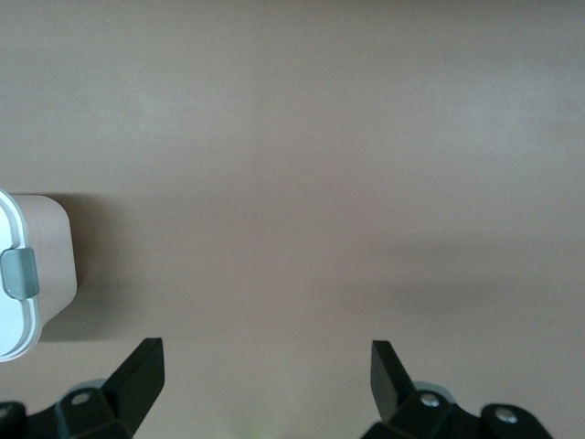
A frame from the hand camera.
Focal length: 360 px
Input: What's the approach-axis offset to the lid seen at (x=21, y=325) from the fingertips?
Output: about 10.8 inches
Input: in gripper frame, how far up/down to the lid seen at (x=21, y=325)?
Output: 4.1 inches down
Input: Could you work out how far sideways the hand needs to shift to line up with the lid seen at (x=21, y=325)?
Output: 13.2 inches to the left
